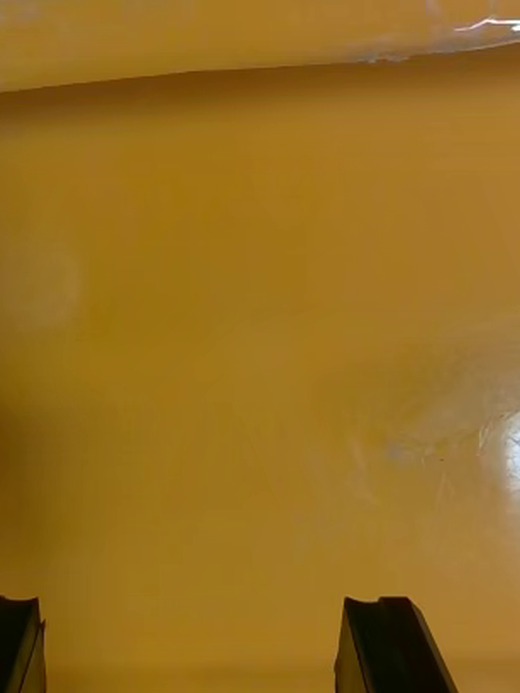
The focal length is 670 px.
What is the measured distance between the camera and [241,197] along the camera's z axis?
185 millimetres

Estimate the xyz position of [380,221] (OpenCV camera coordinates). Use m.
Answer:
(0.034, -0.035, 0.190)

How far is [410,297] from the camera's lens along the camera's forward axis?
20.2 cm

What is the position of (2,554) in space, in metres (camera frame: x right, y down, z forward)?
(-0.095, 0.077, 0.245)

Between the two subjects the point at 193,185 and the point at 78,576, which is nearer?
the point at 193,185

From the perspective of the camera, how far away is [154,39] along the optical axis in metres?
0.11

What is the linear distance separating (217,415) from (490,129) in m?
0.12

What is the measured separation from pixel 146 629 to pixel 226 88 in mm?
204

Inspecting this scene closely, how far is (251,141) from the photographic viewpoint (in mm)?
178

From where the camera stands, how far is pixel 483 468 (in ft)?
0.76

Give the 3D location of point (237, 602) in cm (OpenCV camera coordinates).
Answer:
(-0.9, 9.6, 25.9)

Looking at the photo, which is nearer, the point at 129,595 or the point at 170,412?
the point at 170,412

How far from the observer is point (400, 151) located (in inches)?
7.11

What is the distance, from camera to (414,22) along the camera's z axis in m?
0.11

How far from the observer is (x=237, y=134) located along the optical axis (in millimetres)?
177

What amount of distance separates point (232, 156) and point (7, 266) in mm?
74

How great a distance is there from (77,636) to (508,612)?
0.16 metres

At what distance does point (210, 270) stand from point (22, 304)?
5.9 cm

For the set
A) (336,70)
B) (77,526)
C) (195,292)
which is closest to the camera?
(336,70)

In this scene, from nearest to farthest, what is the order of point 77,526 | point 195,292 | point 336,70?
1. point 336,70
2. point 195,292
3. point 77,526

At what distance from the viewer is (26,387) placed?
21.2cm

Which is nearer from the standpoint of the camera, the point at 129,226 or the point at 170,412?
the point at 129,226
